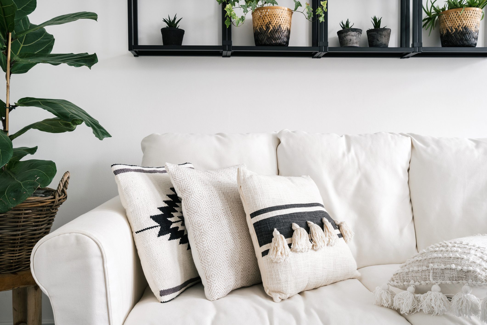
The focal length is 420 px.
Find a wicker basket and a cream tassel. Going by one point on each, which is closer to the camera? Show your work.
Wicker basket: pixel (460, 27), depth ≈ 195.8 cm
Cream tassel: pixel (278, 248), depth ≈ 128.1 cm
Compare the depths: 128.1 < 195.8
Answer: cream tassel
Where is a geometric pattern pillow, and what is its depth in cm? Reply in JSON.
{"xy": [157, 228], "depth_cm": 133.1}
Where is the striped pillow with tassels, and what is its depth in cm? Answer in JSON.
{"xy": [294, 234], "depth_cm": 131.5}
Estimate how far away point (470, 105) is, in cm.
216.1
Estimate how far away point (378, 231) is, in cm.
164.3
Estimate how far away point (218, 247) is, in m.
1.326
